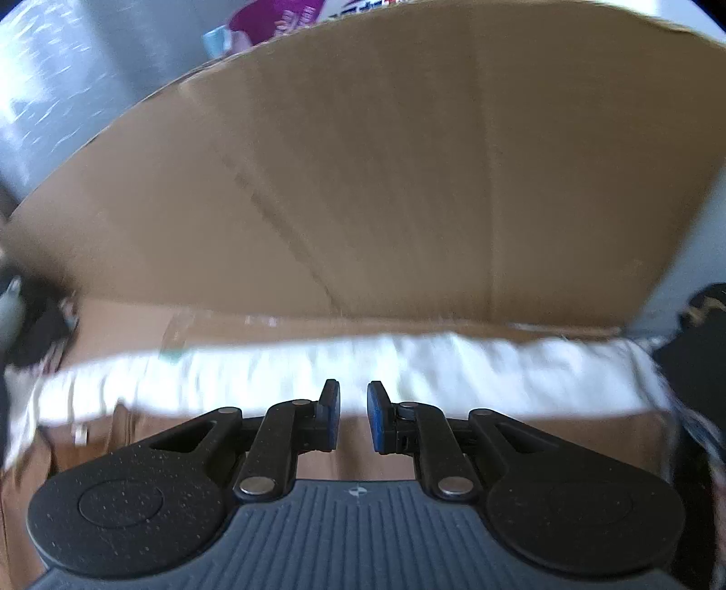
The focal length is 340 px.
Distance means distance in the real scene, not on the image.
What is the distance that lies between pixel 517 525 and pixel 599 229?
12.7cm

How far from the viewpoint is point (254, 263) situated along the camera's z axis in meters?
0.22

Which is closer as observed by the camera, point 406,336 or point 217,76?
point 217,76

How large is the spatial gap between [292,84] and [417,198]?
0.229ft

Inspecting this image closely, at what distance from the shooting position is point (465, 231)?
0.14 metres

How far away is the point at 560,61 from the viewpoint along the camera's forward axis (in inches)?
2.70

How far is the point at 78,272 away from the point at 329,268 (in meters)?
0.45

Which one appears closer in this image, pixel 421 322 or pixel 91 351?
pixel 421 322

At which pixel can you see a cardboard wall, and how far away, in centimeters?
(363, 181), 13.7 centimeters

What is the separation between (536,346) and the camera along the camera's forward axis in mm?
186

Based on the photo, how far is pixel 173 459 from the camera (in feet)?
0.20

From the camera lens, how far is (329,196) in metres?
0.15

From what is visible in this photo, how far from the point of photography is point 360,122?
0.11 meters

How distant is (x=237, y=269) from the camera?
0.23 metres

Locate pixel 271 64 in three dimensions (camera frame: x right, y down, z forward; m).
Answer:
(-0.034, -0.089, 0.096)

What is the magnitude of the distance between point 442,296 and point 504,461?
135mm

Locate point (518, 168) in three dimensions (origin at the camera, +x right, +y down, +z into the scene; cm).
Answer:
(5.8, -5.2, 10.9)

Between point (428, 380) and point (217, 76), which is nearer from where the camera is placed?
point (217, 76)
